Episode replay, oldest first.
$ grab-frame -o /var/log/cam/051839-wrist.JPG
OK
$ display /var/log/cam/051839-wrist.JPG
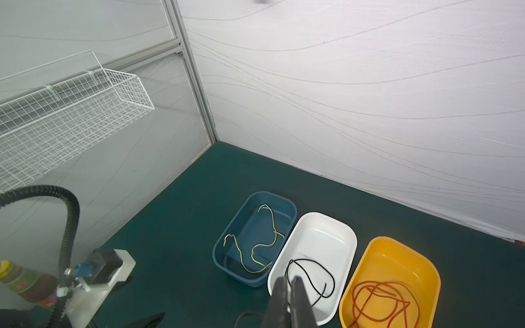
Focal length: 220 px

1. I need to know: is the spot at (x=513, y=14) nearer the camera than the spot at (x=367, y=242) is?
yes
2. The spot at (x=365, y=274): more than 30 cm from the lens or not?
yes
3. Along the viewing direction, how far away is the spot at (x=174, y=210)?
78.1 cm
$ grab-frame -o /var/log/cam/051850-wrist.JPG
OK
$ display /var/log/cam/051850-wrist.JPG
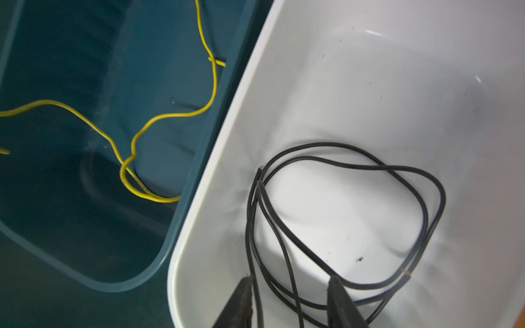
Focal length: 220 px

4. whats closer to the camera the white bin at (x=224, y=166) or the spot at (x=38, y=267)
the white bin at (x=224, y=166)
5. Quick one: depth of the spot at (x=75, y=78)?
20.8 cm
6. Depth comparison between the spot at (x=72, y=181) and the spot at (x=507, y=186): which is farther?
the spot at (x=72, y=181)
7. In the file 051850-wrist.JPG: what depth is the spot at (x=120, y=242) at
19.0 cm
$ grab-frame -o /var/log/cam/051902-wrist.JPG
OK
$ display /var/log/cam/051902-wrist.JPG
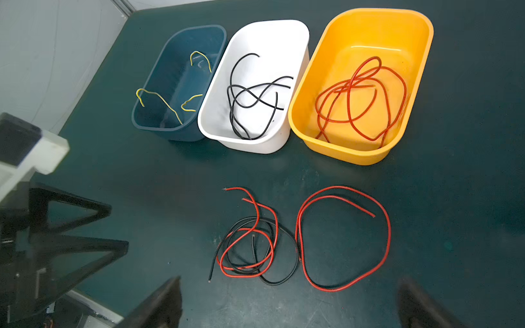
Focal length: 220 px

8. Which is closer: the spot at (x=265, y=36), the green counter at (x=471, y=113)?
the green counter at (x=471, y=113)
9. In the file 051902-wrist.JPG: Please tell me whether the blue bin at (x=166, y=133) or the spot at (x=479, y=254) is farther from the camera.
the blue bin at (x=166, y=133)
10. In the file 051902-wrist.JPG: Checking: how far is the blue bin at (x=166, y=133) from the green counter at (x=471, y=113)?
51.2 cm
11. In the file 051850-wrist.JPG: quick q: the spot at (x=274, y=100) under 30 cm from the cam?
yes
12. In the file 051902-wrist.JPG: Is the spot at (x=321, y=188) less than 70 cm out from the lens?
yes
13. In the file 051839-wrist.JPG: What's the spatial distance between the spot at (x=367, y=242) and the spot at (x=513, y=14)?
54.4 cm
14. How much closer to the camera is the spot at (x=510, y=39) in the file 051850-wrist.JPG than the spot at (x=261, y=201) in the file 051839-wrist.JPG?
60.3 cm
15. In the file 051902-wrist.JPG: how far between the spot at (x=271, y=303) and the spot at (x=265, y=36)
44.9 cm
